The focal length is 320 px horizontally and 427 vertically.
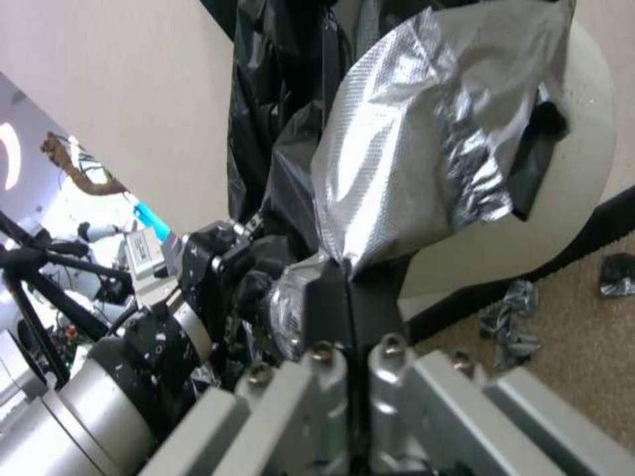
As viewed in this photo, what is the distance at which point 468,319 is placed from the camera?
0.630m

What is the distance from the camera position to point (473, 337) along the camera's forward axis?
59.7 cm

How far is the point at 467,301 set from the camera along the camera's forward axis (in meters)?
0.638

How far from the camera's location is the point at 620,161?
1.434 feet

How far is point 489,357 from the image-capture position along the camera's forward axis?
547 millimetres

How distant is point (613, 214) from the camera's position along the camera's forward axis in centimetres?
45.9

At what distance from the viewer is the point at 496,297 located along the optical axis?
0.605m
